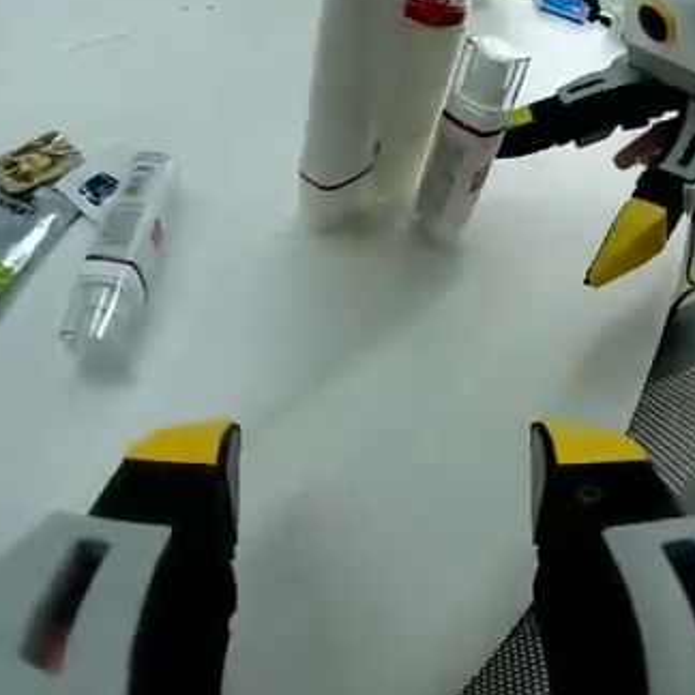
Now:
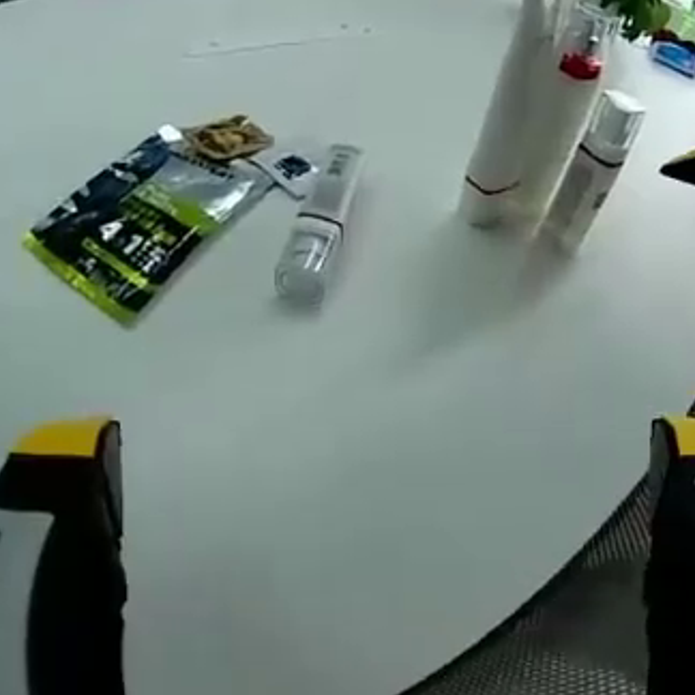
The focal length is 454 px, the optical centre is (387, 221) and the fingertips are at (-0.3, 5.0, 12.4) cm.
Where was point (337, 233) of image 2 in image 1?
[131, 275]
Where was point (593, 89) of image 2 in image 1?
[455, 37]
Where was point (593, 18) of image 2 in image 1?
out of view
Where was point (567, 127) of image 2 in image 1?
[424, 90]
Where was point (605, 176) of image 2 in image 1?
[482, 149]
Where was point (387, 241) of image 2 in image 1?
[214, 268]
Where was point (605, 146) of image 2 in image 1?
[479, 110]
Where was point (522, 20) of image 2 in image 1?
out of view
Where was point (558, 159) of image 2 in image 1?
[418, 133]
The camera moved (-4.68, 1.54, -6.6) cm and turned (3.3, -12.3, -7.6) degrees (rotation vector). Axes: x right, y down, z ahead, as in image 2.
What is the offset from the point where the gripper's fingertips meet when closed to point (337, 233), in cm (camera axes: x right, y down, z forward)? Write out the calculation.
Same point in image 1: (131, 275)
Lens distortion: too large to triangulate
Depth by eye ≈ 26.2 cm
Right of the camera = (x − centre x) × depth / focal length = (337 − 387) × 26.2 / 454 = -2.9 cm
Down from the camera = (y − centre y) × depth / focal length = (233 − 221) × 26.2 / 454 = 0.7 cm
From the fingertips = (right, down, depth) − fingertips = (-2.9, 0.7, 26.2) − (-0.3, 5.0, 12.4) = (-2.6, -4.3, 13.8) cm
Would closing now pinch that exact spot? no
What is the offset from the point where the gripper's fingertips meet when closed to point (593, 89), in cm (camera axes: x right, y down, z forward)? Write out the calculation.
Same point in image 1: (455, 37)
Lens distortion: too large to triangulate
Depth by eye ≈ 28.4 cm
Right of the camera ≈ 14.4 cm
Down from the camera ≈ -9.2 cm
From the fingertips = (right, down, depth) − fingertips = (14.4, -9.2, 28.4) − (-0.3, 5.0, 12.4) = (14.7, -14.2, 16.0) cm
Would closing now pinch that exact spot? no
